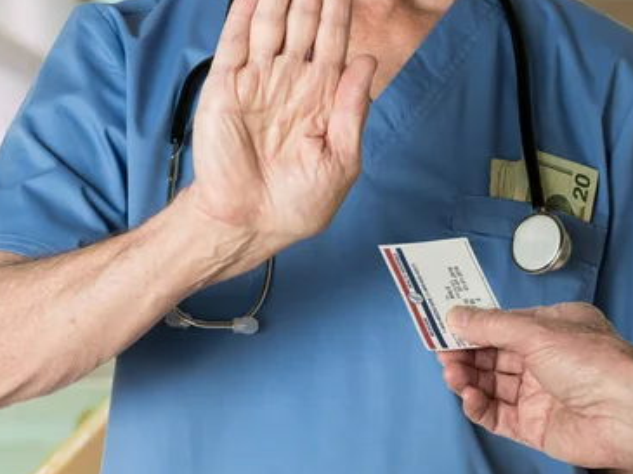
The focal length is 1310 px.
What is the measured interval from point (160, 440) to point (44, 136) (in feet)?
0.87

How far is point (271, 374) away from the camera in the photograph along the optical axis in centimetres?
104

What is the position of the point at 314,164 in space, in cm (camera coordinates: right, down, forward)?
(0, -5, 88)

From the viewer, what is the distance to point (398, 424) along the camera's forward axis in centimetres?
103

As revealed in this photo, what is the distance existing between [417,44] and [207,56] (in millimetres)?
192

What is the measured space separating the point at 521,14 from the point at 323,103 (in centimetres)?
39

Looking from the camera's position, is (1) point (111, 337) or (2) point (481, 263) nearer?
(1) point (111, 337)

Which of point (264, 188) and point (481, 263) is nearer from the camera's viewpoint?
point (264, 188)

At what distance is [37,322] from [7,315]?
0.02 m

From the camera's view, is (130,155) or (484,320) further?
(130,155)

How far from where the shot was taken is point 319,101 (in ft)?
2.90

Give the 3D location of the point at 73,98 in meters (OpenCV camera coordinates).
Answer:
(-0.20, -0.11, 1.09)

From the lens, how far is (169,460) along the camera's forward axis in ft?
3.41

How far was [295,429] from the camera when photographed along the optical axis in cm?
103

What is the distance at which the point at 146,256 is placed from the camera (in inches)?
35.4

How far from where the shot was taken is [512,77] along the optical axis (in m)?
1.18

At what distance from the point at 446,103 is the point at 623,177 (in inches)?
6.8

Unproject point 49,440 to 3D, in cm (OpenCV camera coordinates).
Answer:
(-48, 37, 238)

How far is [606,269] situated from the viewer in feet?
3.84

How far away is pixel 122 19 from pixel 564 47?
396 mm

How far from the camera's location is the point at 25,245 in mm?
1027
